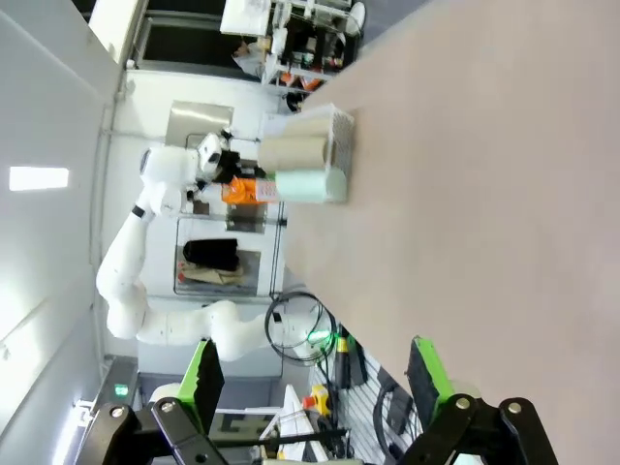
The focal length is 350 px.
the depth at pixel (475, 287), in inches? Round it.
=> about 15 in
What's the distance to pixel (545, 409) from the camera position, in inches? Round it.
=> about 10 in
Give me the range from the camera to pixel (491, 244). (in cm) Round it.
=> about 35 cm
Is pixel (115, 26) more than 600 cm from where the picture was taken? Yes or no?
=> no
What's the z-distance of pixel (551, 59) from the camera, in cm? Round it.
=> about 26 cm
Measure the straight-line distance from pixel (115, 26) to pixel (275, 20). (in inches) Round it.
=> about 80 in
